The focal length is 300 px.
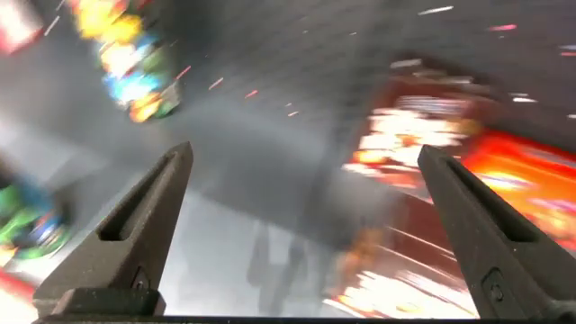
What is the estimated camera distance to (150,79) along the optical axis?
1.154 feet

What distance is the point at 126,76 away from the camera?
1.108 feet

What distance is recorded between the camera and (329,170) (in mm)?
395

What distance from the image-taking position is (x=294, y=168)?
0.390m

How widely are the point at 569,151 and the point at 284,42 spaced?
0.310 meters

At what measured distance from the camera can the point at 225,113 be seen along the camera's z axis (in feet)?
1.361

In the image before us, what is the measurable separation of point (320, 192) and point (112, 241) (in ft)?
1.029

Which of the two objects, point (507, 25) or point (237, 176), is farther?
point (237, 176)

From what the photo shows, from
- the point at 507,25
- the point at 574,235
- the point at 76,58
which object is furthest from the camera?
the point at 76,58

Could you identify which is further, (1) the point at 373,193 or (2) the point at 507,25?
(1) the point at 373,193

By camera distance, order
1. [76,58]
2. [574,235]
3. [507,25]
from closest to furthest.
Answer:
[507,25], [574,235], [76,58]

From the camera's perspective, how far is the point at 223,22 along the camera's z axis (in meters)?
0.322

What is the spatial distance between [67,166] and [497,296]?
0.425m

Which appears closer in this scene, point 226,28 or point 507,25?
point 507,25

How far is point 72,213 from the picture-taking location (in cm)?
32.2

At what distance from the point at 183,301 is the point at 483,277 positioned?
271mm

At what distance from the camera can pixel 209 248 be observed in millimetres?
311

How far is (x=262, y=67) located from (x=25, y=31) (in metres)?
0.389

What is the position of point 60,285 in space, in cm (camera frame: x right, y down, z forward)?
(-4.7, 2.6, 6.1)

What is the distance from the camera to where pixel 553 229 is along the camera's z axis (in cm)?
32.0

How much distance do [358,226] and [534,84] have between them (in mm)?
219

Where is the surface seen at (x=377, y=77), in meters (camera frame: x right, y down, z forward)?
(0.095, -0.087, 0.308)

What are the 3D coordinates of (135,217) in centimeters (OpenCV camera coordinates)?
(-4.2, 1.6, 8.2)
